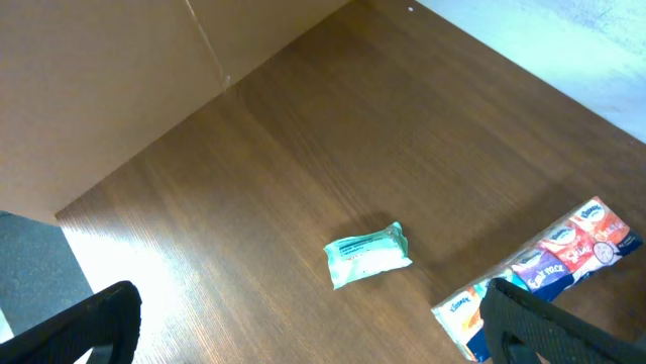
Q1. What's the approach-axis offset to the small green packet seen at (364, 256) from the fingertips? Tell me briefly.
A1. Around 29.0 centimeters forward.

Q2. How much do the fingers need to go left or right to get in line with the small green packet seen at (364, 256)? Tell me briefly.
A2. Just about 5.6 centimeters right.

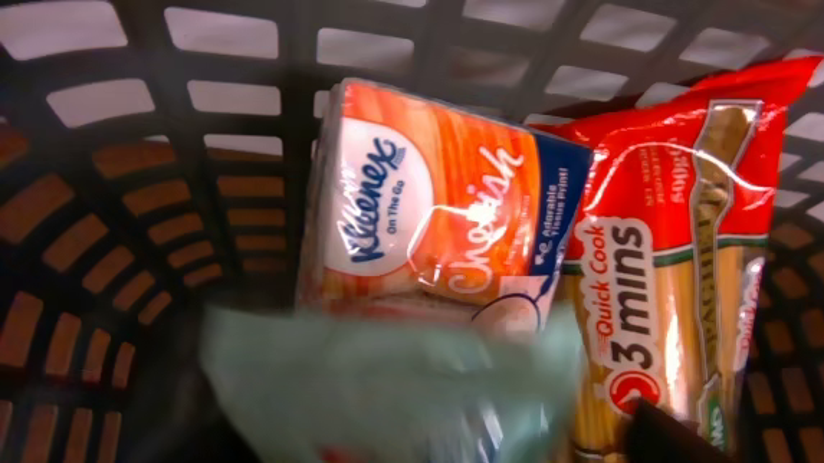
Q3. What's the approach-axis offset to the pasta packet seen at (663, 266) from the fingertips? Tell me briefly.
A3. Around 7.4 centimeters forward.

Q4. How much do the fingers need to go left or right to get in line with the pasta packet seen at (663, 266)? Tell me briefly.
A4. Just about 7.1 centimeters right.

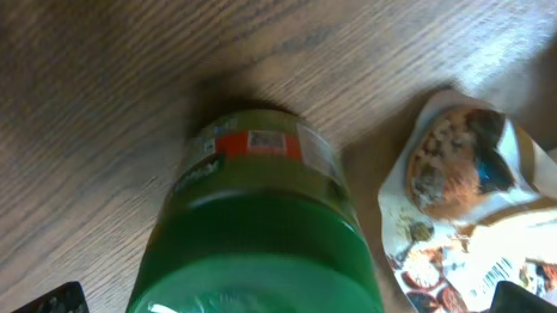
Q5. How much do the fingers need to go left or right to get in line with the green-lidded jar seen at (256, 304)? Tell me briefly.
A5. Just about 0.8 centimeters left.

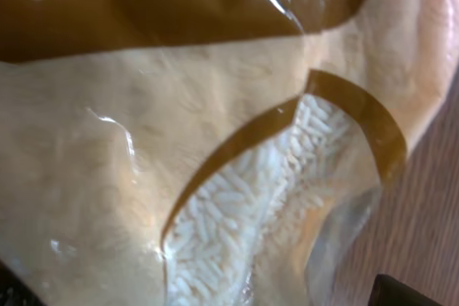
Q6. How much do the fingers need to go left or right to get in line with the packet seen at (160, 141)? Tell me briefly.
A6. Just about 0.8 centimeters left.

